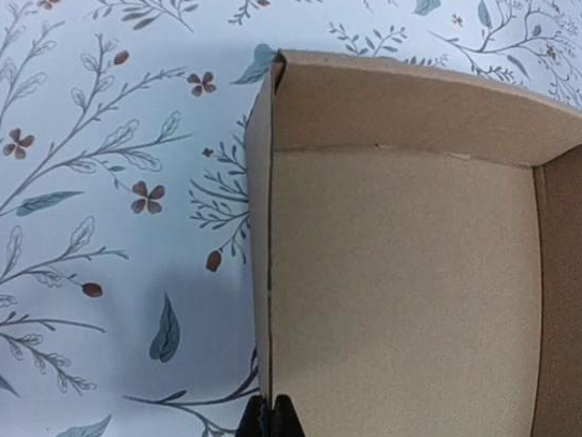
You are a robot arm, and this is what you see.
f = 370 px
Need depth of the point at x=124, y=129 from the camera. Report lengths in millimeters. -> about 135 mm
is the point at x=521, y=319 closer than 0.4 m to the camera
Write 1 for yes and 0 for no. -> 1
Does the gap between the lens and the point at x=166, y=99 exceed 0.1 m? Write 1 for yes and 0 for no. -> 1
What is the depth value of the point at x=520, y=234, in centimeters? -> about 18 cm
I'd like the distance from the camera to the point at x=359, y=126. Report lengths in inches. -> about 5 in
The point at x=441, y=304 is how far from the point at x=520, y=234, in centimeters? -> about 7 cm
